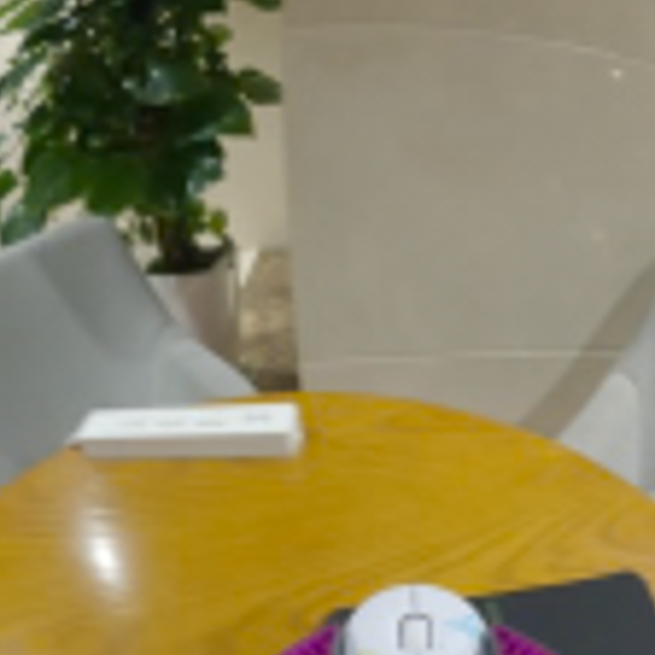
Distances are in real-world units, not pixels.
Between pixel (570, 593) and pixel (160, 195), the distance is 124 cm.
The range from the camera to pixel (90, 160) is 122 cm.
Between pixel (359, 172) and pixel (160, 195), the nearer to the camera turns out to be pixel (359, 172).
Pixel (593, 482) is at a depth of 40 cm.
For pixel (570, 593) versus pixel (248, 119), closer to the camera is pixel (570, 593).
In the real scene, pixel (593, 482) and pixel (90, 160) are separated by 136 cm, point to point.
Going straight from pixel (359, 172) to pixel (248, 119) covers 48 cm.
